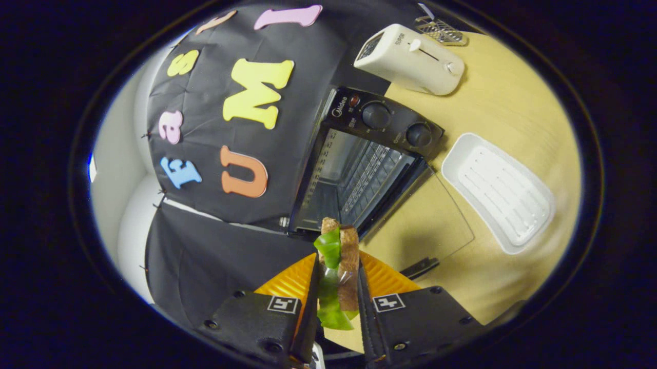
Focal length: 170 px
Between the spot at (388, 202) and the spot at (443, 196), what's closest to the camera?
The spot at (443, 196).

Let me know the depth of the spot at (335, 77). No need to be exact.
48 centimetres.

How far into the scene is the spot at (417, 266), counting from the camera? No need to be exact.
21 centimetres.

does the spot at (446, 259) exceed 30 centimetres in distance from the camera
Nope.

